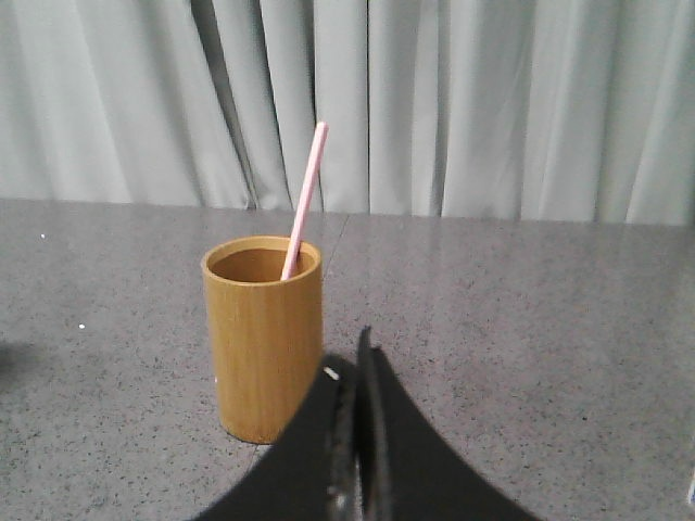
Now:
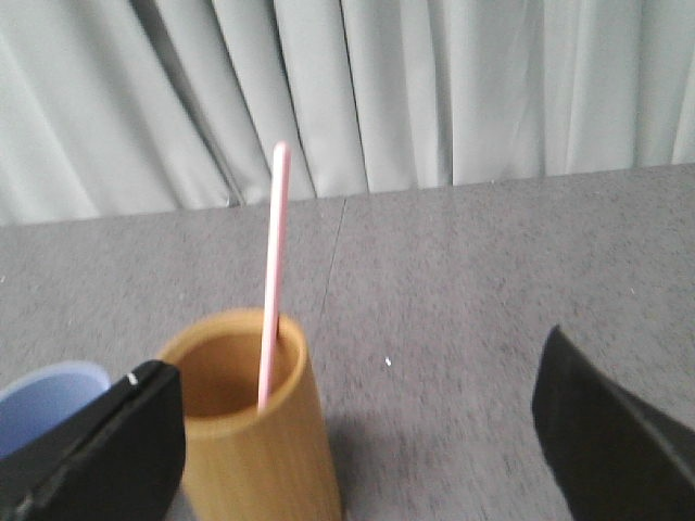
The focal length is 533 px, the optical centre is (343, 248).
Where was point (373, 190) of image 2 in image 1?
[372, 212]
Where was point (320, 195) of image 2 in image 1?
[327, 210]
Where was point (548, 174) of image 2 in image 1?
[522, 217]
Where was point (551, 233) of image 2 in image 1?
[516, 257]
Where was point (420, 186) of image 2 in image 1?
[413, 213]
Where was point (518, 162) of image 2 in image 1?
[498, 204]
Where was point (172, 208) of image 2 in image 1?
[196, 204]
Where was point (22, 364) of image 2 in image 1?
[59, 294]
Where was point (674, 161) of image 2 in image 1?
[627, 220]
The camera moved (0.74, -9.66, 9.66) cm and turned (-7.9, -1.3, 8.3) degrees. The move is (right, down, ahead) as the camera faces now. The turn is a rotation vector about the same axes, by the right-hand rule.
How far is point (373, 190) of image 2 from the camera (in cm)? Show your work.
Match in image 1: (372, 212)
Lens distortion: small
Without the rotation = (372, 212) rotated by (7.9, 1.3, -8.3) degrees = (374, 132)
Disparity in y = 132 - 190 = -58 px
Pixels from centre = 132 - 248 = -116 px
Depth = (focal length * move down - pixels from centre * move ahead) / disparity = (533 * (-9.66) - (-116) * 9.66) / (-58) = (-5148.78 - (-1120.56)) / (-58) = -4028.22 / (-58) = 69.5 cm
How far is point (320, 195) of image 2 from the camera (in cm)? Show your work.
Match in image 1: (327, 210)
Lens distortion: small
Without the rotation = (327, 210) rotated by (7.9, 1.3, -8.3) degrees = (328, 137)
Disparity in y = 137 - 195 = -58 px
Pixels from centre = 137 - 248 = -111 px
Depth = (focal length * move down - pixels from centre * move ahead) / disparity = (533 * (-9.66) - (-111) * 9.66) / (-58) = (-5148.78 - (-1072.26)) / (-58) = -4076.52 / (-58) = 70.3 cm
